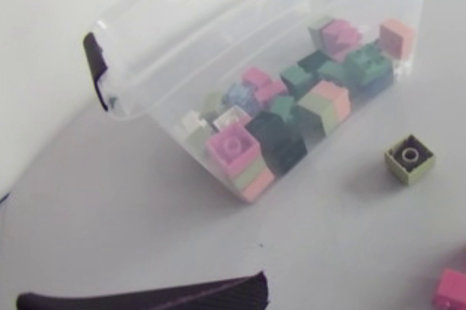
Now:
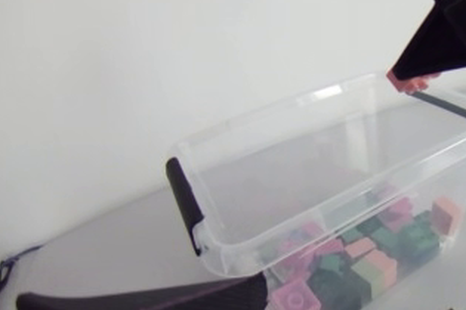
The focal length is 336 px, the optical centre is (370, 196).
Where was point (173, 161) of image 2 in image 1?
[89, 36]
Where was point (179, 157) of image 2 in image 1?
[96, 31]
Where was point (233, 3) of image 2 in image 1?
out of view
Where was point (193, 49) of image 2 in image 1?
out of view
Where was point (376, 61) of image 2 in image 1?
out of view
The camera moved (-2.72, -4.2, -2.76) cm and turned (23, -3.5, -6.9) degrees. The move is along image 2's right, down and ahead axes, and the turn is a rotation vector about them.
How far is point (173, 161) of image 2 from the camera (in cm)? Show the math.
In image 1: (89, 36)
Lens distortion: too large to triangulate
Estimated depth ≈ 24.9 cm
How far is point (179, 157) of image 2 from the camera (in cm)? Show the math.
In image 1: (96, 31)
Lens distortion: too large to triangulate
Estimated depth ≈ 26.8 cm
